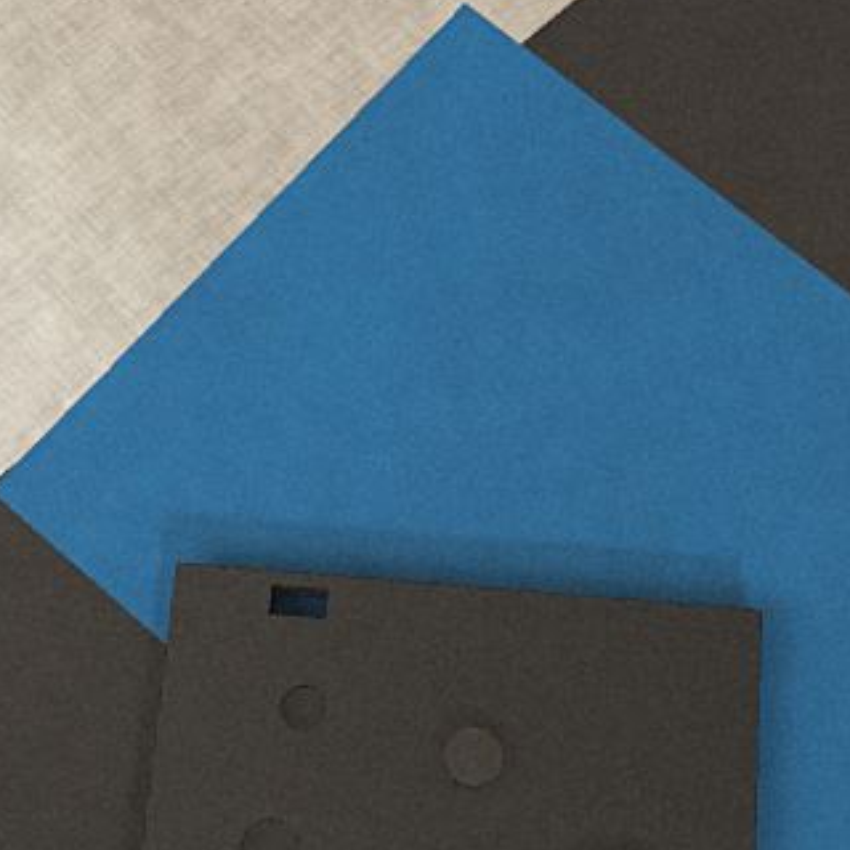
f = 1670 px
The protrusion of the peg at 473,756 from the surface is 0.006 m.
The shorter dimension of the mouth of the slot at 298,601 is 0.011 m.
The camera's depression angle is 71 deg.
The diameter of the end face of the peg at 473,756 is 0.019 m.
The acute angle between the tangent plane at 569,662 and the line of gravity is 90 deg.
